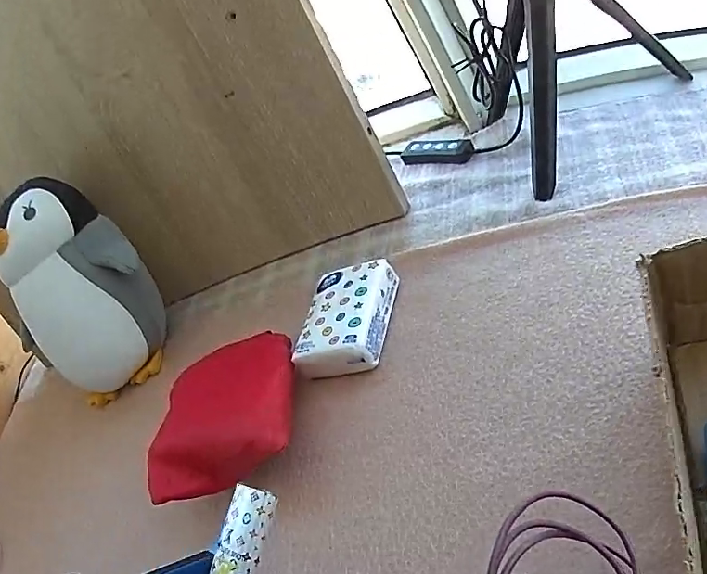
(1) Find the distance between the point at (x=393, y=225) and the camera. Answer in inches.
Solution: 17.6 inches
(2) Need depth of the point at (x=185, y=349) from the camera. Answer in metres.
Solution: 0.499 metres
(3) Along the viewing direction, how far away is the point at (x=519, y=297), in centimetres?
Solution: 32.9 centimetres
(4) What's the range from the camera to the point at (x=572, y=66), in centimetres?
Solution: 47.0 centimetres
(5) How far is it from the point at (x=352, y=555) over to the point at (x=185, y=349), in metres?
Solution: 0.284 metres
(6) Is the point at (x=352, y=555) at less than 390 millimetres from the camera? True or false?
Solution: true
